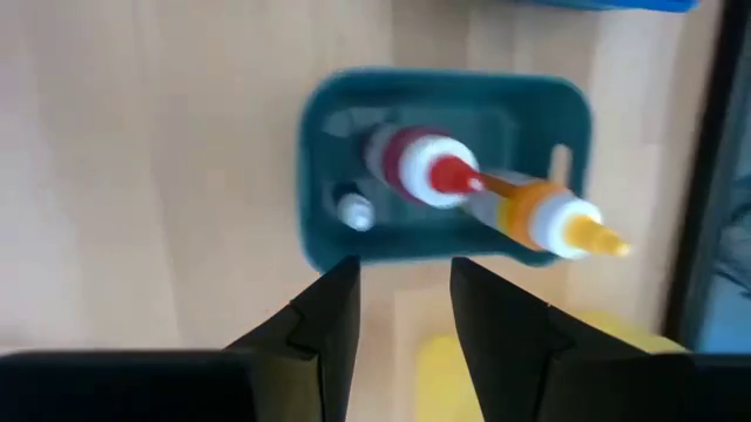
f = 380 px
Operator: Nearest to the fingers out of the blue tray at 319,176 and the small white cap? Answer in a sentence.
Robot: The closer one is the small white cap.
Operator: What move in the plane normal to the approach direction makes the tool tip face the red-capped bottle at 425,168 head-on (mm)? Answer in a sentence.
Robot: Slide 9 millimeters to the right and 19 millimeters up.
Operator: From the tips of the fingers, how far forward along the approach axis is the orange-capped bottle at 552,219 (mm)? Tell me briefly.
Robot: Around 60 millimeters to go.
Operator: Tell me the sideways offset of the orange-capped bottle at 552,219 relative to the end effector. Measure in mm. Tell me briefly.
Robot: Maybe 68 millimeters to the right.
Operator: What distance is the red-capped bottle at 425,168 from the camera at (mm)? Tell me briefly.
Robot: 146 millimeters.
